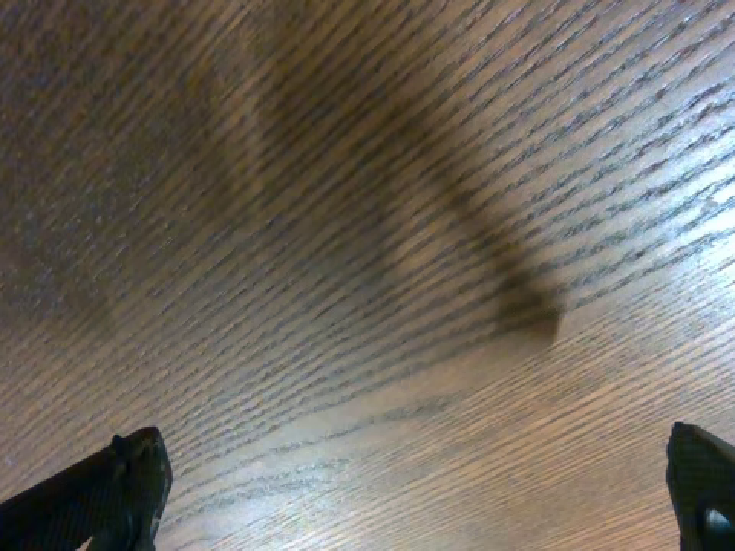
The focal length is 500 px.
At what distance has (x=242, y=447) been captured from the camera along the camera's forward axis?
0.472ft

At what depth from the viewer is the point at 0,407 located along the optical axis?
0.15m

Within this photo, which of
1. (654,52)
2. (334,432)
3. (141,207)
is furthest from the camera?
(334,432)

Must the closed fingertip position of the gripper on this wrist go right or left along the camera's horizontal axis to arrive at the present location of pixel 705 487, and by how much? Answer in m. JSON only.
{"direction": "right", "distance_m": 0.047}

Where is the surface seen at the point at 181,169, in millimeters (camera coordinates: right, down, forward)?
(-37, -21, 103)

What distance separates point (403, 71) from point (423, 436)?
93 mm

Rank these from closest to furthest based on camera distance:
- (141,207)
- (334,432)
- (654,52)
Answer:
(654,52)
(141,207)
(334,432)

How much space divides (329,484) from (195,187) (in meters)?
0.09

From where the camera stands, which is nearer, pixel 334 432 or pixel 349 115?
pixel 349 115

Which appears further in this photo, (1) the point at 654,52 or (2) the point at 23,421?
(2) the point at 23,421

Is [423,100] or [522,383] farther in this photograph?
[522,383]

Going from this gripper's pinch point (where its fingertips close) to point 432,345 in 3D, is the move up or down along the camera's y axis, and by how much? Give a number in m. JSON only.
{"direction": "up", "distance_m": 0.018}

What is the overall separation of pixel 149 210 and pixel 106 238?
0.01 metres

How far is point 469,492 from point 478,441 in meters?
0.02

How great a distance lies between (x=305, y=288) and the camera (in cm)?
11.4

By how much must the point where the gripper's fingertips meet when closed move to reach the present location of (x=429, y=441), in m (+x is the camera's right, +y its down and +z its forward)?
(0.010, 0.011, 0.040)

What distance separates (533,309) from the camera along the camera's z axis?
11.0cm

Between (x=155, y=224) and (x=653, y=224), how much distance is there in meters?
0.10

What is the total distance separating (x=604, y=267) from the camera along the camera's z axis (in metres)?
0.10

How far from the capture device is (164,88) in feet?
0.31

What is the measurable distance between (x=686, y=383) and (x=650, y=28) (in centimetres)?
8.4

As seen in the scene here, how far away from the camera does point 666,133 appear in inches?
3.46

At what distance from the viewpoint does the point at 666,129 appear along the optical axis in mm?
88

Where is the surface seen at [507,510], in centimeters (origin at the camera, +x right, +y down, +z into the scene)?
(4.3, 7.1, 14.7)

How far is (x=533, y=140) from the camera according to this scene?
0.09 meters

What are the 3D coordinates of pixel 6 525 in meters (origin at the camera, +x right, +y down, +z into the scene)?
(-0.046, 0.032, 0.068)

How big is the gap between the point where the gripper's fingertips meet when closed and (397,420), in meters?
0.04
